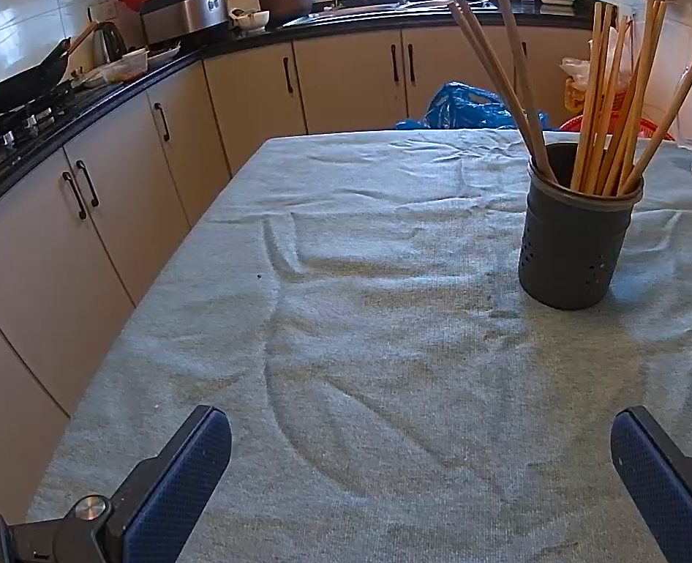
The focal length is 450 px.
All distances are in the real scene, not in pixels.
The spot at pixel [453, 498] from the spot at pixel [146, 106], distance? -> Approximately 133.0 centimeters.
What's the distance to the spot at pixel [356, 144] from the camera position? -> Approximately 58.4 centimeters.
is the spot at pixel [490, 219] nearer to camera compared to the spot at pixel [146, 106]
True or false? -> True.
Compute the depth of the spot at pixel [453, 498] in camera coordinates. -> Approximately 21.3 centimeters.
please estimate depth for the spot at pixel [438, 307] -> Approximately 32.6 centimeters.
Estimate the distance between the camera and the spot at pixel [186, 224]. -> Approximately 145.2 centimeters.
How far is the spot at pixel [501, 264] from where the picture was taken? -> Approximately 35.3 centimeters.
how far between the spot at pixel [490, 219] and the spot at pixel [438, 307] -> Approximately 13.1 centimeters.
